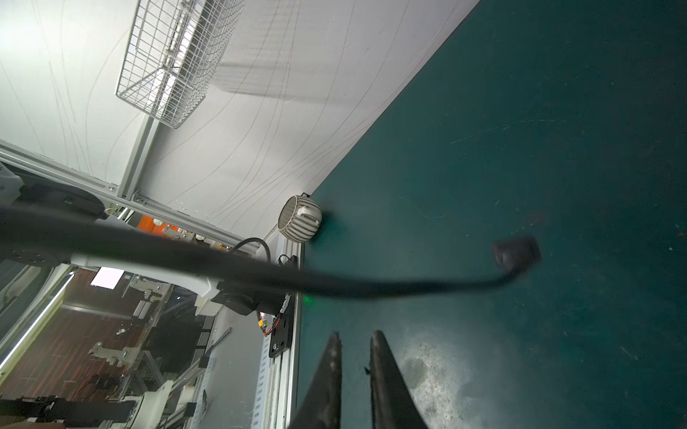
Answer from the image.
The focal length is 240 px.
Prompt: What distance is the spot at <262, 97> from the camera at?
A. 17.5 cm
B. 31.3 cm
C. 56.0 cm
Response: C.

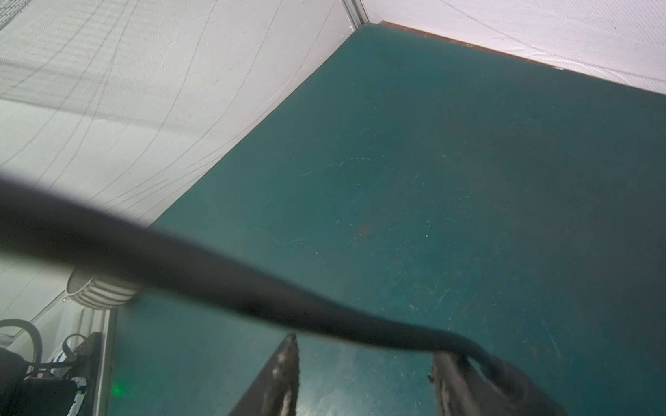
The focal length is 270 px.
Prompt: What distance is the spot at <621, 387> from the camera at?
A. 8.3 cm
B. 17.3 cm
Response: B.

